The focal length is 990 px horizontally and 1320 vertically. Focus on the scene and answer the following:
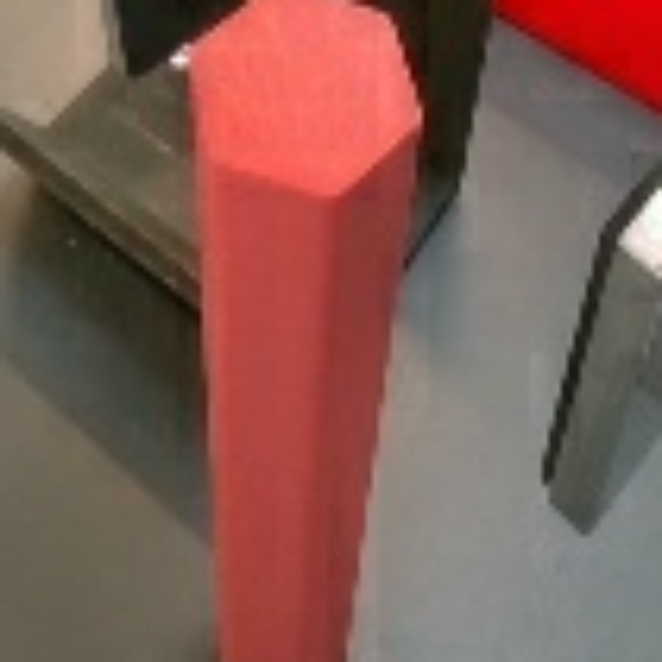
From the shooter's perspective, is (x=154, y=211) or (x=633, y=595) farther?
(x=154, y=211)

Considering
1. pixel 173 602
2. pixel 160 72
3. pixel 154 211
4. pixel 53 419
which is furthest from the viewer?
pixel 160 72

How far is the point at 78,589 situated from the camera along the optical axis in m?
0.260

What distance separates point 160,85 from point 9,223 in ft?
0.208

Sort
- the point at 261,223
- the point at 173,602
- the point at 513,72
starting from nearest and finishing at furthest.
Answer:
the point at 261,223, the point at 173,602, the point at 513,72

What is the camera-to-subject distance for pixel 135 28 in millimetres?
170

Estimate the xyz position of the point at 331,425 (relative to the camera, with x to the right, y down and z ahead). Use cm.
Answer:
(0.0, 1.2, 15.9)

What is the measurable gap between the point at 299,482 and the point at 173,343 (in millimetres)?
140

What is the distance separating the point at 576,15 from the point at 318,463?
0.241 metres

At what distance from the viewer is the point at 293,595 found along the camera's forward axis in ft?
0.632

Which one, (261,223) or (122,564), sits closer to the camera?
(261,223)

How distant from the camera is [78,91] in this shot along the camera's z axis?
1.143 ft

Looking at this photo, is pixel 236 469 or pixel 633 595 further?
pixel 633 595

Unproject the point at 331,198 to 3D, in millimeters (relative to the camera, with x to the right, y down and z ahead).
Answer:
(0, -12, 124)

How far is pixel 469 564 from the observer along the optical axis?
0.891 feet

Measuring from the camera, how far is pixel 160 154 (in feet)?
1.073

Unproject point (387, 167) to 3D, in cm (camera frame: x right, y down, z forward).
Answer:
(0.7, -1.6, 13.1)

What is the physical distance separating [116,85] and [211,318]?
0.208 m

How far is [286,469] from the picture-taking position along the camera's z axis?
16.5 cm

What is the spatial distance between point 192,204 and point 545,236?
0.117m

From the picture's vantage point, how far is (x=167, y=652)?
9.98 inches

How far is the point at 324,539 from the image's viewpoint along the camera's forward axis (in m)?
0.183

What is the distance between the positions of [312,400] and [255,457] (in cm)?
1.9
